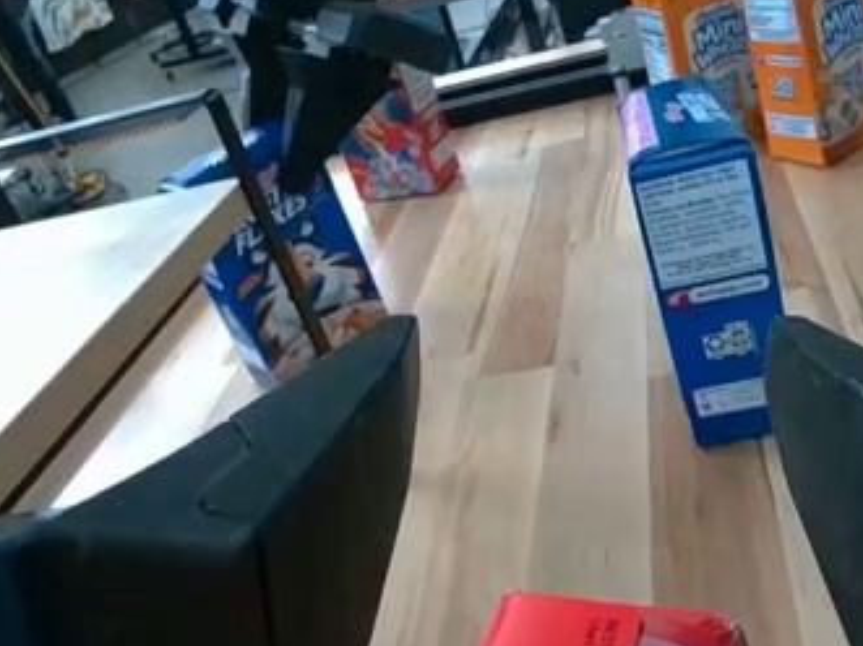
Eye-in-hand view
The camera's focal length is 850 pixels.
Q: Find: distance between gripper tips and the orange cereal box at (814, 3). A rough figure will do.
A: 16 inches
Q: Does the blue box at (692, 165) lie on the left-hand or right-hand side of the gripper?
A: right
Q: Would the gripper still be short of the blue box at (692, 165) after advancing 4 inches in the direction it points?
A: yes
